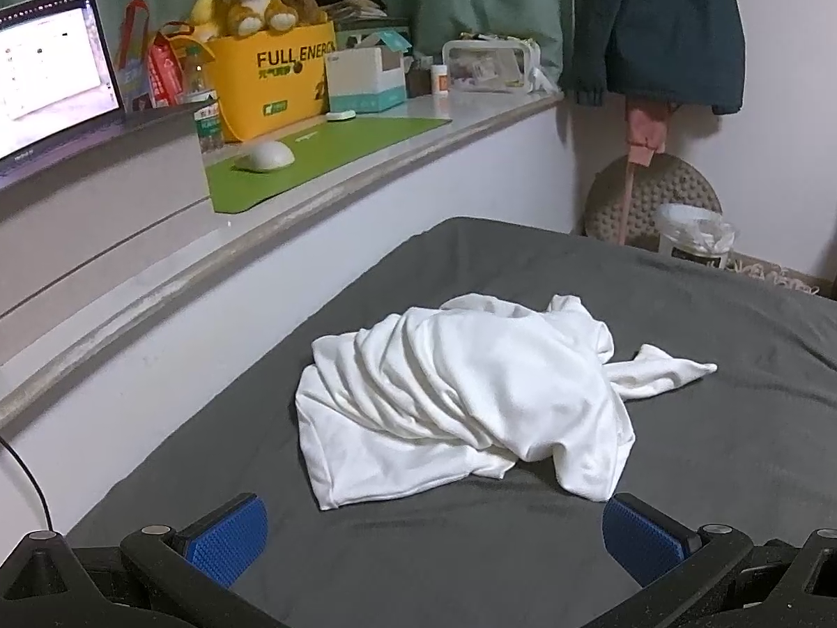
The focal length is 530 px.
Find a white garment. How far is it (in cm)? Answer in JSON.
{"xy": [426, 399], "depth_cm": 47.8}
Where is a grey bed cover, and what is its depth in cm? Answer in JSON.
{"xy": [832, 415], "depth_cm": 46.3}
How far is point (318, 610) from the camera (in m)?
0.365
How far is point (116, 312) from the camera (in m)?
0.412
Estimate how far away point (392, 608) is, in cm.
36.6
